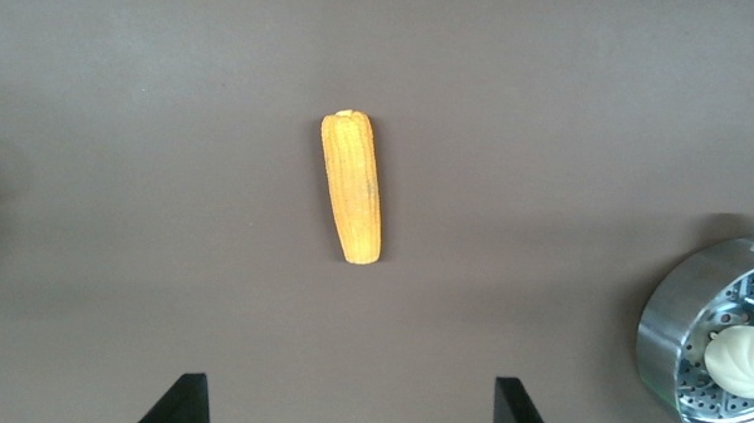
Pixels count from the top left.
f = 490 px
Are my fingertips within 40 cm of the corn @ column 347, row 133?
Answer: Yes.
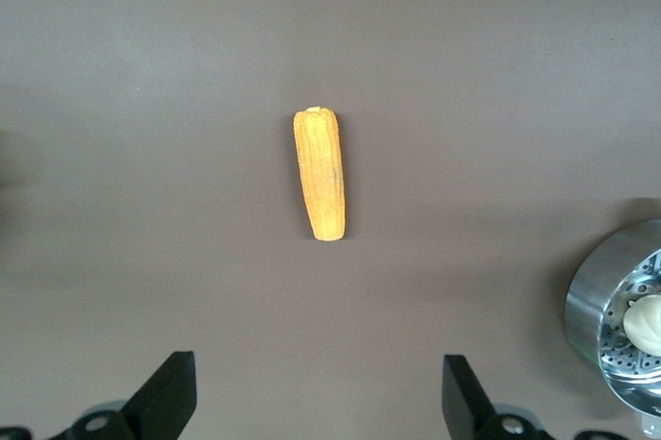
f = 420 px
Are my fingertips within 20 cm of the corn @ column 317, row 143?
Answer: No.
